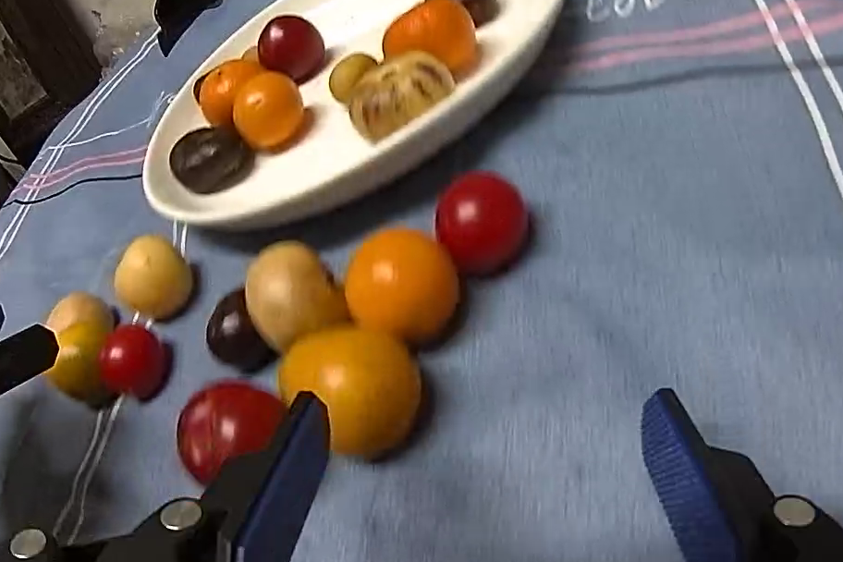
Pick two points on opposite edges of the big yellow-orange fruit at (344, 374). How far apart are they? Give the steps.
True size ≈ 3.9 cm
Opposite edges: (307, 336), (406, 437)
Size in the image = sqrt((406 - 307)^2 + (437 - 336)^2) = 141 px
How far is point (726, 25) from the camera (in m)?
0.221
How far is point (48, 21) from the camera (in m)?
1.162
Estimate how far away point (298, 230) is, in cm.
23.7
